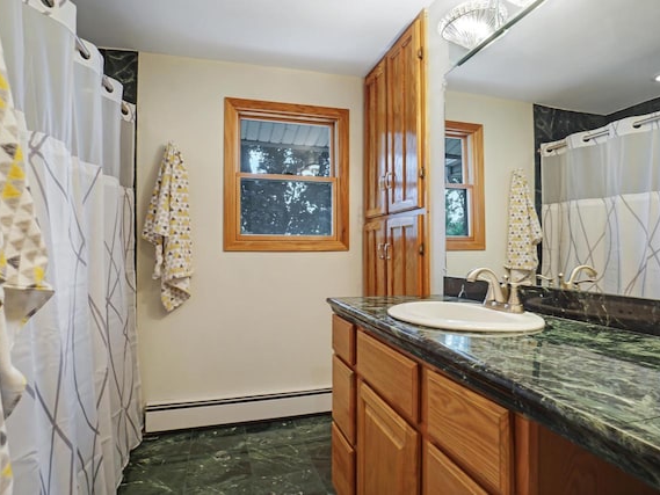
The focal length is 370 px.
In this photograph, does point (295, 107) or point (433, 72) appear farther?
point (295, 107)

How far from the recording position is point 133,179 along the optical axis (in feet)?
7.50

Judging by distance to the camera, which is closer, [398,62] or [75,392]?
[75,392]

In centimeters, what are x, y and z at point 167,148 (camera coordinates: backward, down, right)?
(-228, -60, -98)

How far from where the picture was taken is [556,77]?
1.28m

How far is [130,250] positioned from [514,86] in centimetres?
205

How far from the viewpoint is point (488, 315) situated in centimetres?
127

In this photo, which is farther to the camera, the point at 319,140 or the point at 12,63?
the point at 319,140

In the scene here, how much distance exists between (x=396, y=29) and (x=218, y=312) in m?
1.99

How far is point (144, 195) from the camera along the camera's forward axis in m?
2.34

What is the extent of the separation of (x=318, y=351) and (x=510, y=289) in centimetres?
158

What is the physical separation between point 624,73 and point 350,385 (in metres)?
1.33

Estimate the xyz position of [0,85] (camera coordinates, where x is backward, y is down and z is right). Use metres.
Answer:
(-0.78, -0.33, -0.67)

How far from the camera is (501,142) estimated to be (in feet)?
4.89

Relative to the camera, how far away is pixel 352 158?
2.67m

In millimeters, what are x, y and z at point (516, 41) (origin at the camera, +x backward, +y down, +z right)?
(-1434, -801, 725)

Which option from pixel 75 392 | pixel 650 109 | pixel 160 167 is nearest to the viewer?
pixel 650 109

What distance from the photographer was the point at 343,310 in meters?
1.50

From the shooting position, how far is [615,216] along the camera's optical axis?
1.06 meters

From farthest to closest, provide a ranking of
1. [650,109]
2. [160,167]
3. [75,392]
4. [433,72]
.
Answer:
1. [160,167]
2. [433,72]
3. [75,392]
4. [650,109]

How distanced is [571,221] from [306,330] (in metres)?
1.79

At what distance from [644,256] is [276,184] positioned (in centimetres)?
208

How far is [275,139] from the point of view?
264 cm
